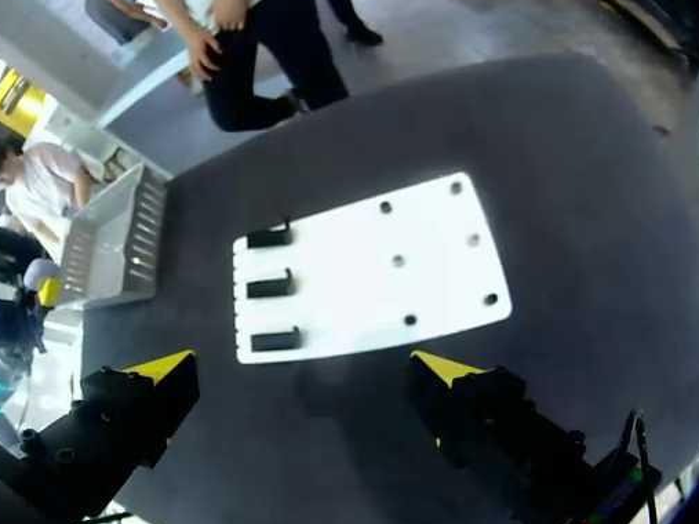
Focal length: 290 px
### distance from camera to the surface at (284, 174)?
That's 37.7 cm.

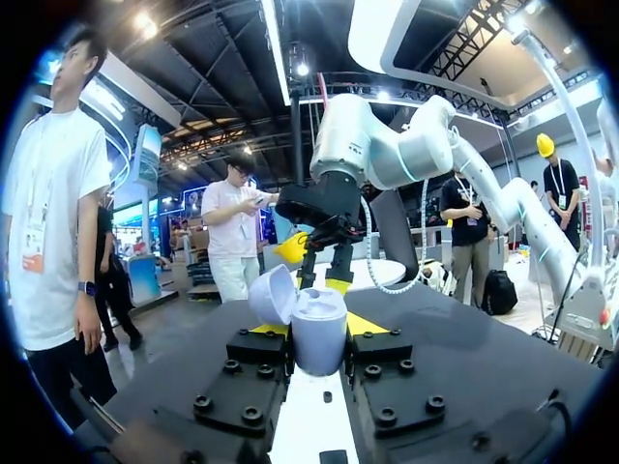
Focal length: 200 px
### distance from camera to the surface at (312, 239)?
That's 32.3 cm.

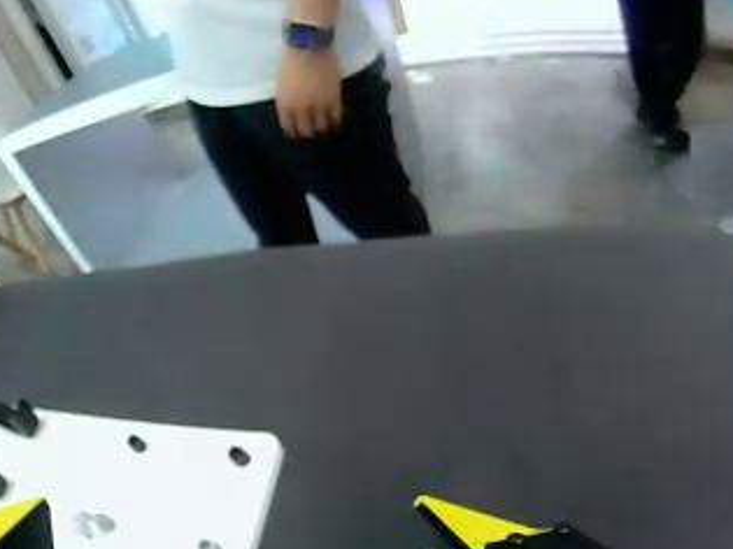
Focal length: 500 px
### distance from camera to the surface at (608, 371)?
That's 27.3 cm.

